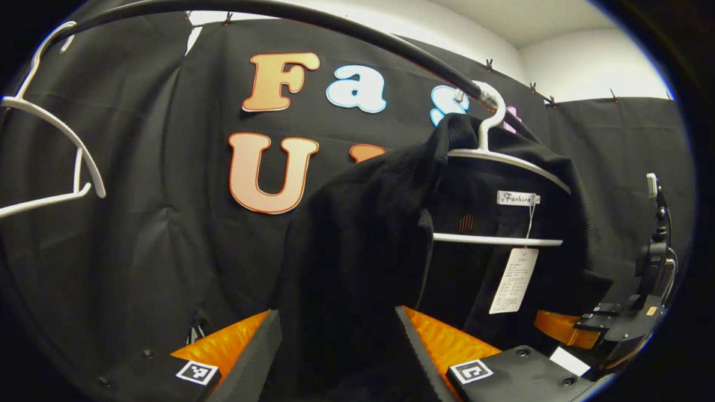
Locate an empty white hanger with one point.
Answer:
(55, 148)

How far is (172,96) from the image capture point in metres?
0.622

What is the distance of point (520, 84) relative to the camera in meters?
0.900

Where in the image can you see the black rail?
(278, 9)

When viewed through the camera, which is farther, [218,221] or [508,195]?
[218,221]

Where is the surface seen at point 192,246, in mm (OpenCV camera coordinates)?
(-601, 191, 709)

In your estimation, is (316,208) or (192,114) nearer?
(316,208)

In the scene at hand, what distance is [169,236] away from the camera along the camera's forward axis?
633 millimetres

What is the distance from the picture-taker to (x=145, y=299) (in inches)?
19.07

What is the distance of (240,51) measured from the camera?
0.725 m

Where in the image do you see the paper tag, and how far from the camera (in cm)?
(513, 279), 21.2 cm

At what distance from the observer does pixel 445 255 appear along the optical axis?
22.6 cm

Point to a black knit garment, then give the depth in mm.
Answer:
(353, 253), 223 mm

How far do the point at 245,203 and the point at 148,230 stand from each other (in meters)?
0.368

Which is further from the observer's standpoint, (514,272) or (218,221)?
(218,221)

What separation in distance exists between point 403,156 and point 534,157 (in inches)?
5.82

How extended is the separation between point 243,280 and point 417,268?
81.5cm

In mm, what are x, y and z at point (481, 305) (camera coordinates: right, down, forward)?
(143, 133, 221)

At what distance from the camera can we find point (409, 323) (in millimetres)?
118

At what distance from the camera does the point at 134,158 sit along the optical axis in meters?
0.484

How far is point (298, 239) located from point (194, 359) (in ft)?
0.610
